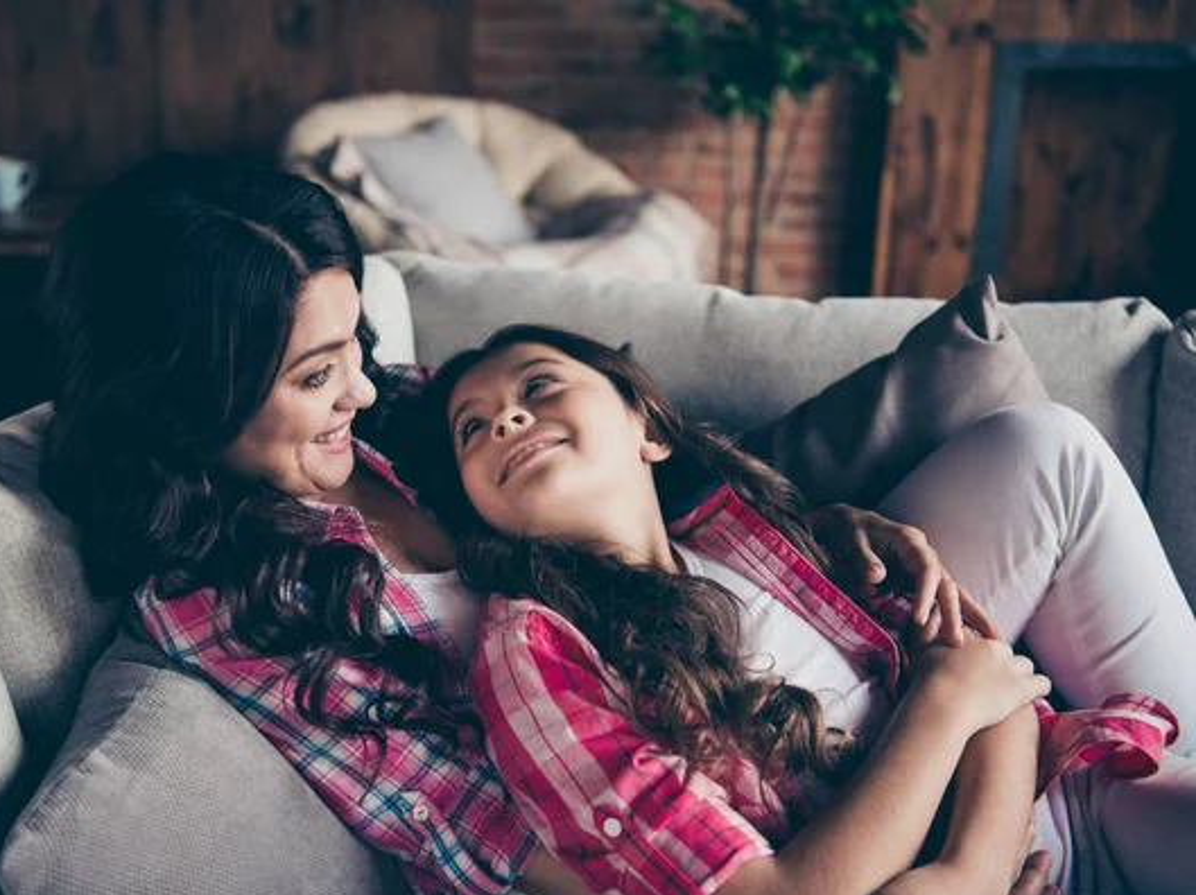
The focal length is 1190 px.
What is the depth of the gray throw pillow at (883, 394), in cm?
144.8
